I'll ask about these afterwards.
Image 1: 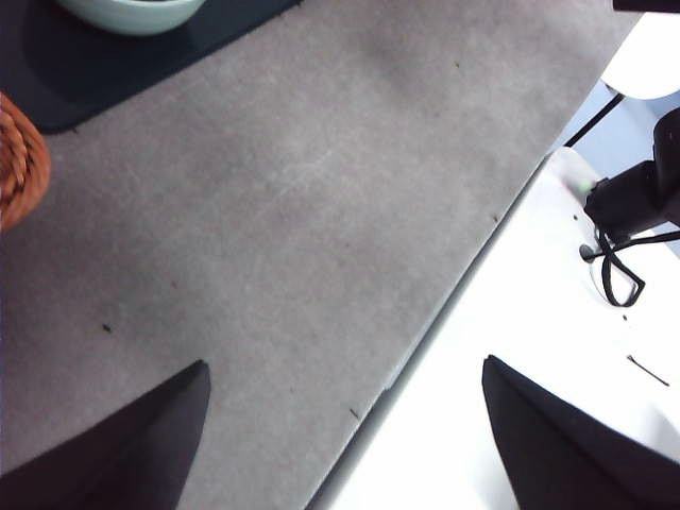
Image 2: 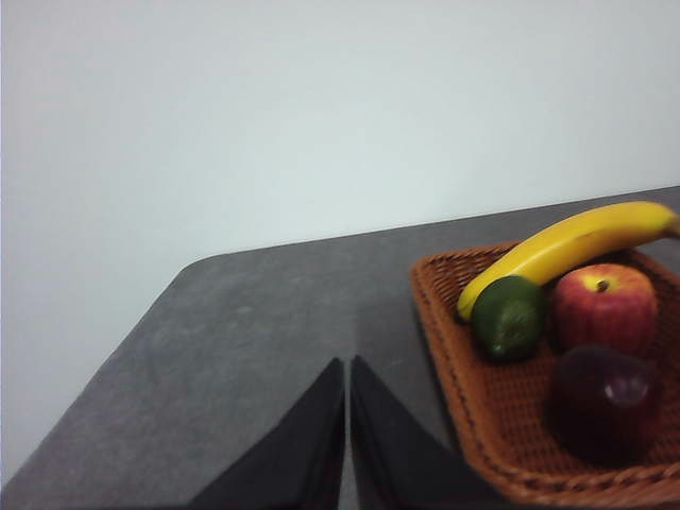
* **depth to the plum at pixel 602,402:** 0.260 metres.
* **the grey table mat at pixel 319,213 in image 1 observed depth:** 0.353 metres.
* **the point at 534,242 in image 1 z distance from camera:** 0.444 metres.
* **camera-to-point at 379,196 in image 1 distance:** 0.383 metres.
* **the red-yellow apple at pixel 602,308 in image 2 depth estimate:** 0.328 metres.
